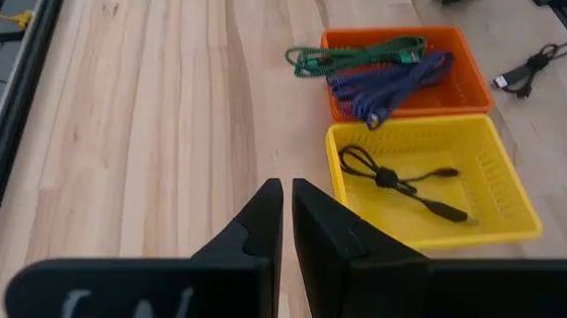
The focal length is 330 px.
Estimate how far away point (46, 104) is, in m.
0.41
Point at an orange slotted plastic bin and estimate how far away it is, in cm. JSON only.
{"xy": [457, 96], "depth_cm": 34.9}
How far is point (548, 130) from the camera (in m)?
0.38
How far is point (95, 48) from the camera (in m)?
0.45
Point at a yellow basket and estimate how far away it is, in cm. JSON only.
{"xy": [420, 144], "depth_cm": 33.4}
